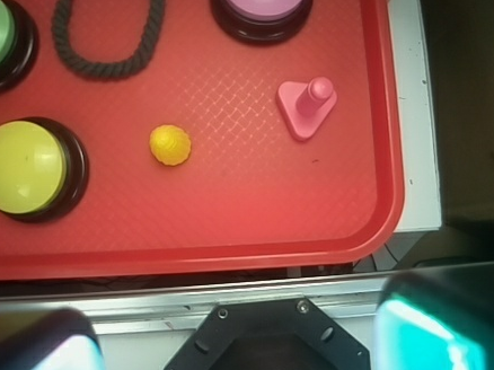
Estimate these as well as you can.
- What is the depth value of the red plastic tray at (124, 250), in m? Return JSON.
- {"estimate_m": 0.298}
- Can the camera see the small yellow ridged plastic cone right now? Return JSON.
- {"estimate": true}
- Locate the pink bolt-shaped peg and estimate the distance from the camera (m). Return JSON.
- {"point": [307, 106], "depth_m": 0.282}
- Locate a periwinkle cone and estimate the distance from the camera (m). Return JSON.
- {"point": null, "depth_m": null}
